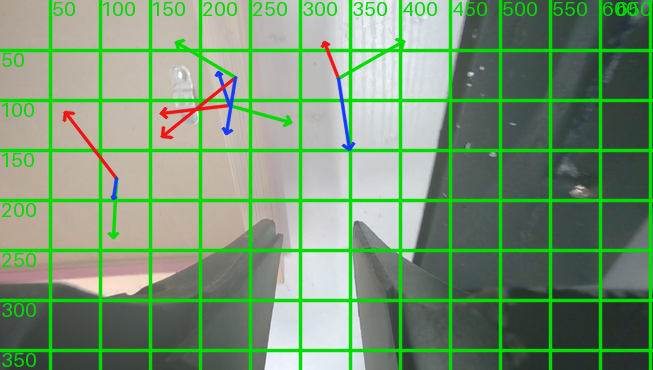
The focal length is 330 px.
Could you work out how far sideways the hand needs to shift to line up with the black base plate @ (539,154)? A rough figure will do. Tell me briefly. 4 in to the right, roughly.
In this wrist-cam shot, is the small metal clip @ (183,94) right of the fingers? No
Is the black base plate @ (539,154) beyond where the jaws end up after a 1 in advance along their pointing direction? Yes
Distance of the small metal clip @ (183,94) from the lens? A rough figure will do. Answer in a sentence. It's 5 in away.
